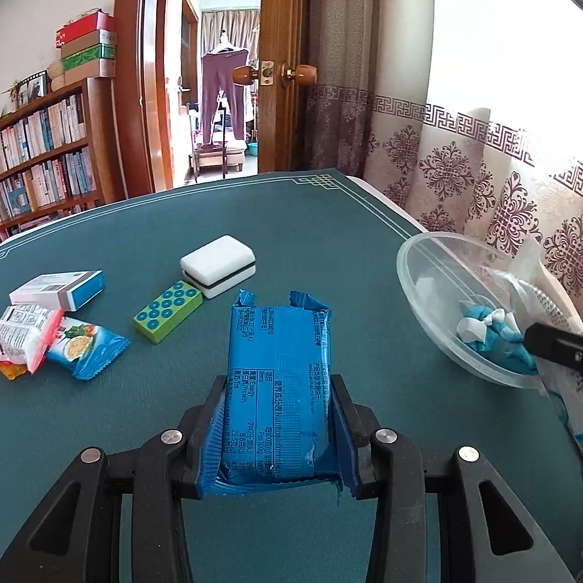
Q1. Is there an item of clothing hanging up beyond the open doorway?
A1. Yes, there is.

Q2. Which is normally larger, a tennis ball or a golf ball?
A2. A tennis ball is normally larger than a golf ball.

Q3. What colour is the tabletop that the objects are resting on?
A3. The tabletop is dark green.

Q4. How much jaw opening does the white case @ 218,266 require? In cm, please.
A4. About 6.8 centimeters across.

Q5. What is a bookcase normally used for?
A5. A bookcase is used for storing and displaying books.

